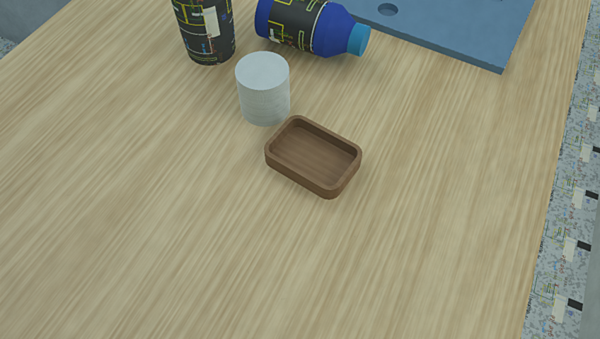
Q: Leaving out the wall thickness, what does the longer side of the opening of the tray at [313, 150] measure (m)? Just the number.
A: 0.067
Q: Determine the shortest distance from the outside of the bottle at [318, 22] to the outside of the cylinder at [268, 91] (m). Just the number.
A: 0.046
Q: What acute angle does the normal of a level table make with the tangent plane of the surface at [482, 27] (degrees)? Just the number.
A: 90
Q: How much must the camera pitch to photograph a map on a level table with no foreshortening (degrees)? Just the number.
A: 33
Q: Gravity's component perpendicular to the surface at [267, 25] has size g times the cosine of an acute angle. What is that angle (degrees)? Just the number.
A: 78
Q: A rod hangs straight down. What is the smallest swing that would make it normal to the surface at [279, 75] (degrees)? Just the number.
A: 0
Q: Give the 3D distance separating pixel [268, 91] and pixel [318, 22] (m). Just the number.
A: 0.097
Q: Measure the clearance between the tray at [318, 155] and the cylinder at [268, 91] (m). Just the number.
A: 0.011
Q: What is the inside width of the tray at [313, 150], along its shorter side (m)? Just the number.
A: 0.045
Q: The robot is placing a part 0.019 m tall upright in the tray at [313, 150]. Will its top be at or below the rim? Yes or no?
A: no
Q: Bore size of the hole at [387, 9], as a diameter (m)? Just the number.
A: 0.023
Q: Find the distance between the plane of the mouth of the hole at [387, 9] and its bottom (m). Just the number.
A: 0.008
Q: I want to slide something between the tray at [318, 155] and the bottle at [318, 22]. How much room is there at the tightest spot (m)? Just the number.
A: 0.078
